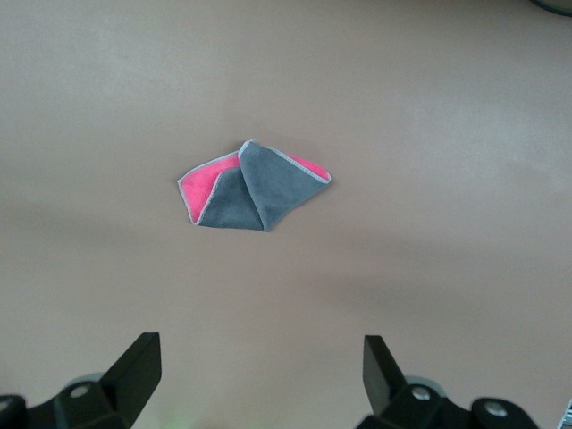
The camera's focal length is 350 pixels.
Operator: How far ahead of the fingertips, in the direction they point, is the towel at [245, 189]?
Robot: 400mm.
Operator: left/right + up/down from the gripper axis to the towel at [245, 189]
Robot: Left 54mm, up 55mm.
